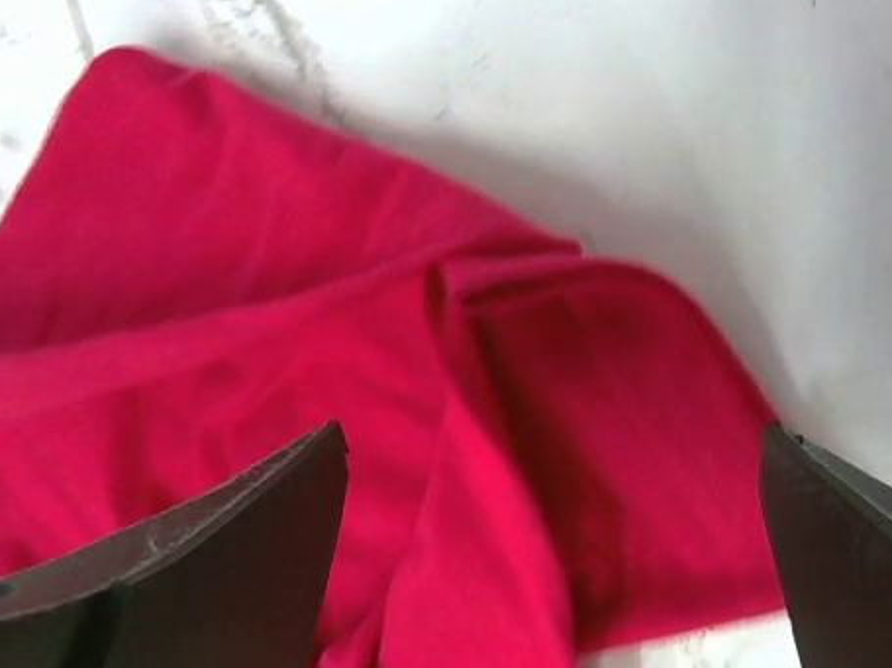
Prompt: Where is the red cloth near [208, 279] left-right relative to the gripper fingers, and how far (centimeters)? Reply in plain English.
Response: The lateral shift required before the jaws line up with the red cloth near [208, 279] is 9.4 cm to the left.

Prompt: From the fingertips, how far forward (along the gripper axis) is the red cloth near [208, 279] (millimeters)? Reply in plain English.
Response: The approach-axis offset between the TCP and the red cloth near [208, 279] is 68 mm.

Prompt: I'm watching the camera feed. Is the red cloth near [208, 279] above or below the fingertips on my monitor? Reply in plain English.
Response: In the 2D image, the red cloth near [208, 279] is above the fingertips.

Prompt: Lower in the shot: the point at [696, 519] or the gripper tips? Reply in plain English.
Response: The point at [696, 519] is lower in the shot.

